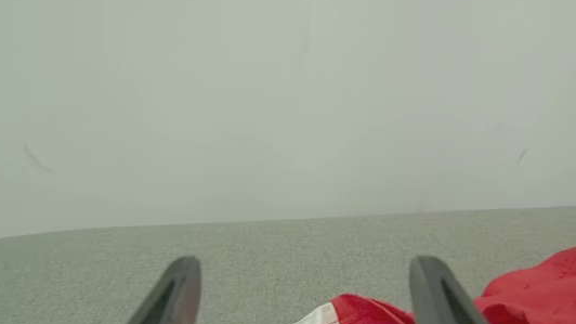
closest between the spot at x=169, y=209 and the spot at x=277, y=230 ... The spot at x=277, y=230
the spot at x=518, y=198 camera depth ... 62.7 cm
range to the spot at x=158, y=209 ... 61.5 cm
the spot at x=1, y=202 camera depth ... 60.8 cm
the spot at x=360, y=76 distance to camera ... 57.9 cm
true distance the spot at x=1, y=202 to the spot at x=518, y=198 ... 60.7 cm
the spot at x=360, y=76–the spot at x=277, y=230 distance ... 22.5 cm
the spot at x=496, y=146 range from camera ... 60.8 cm
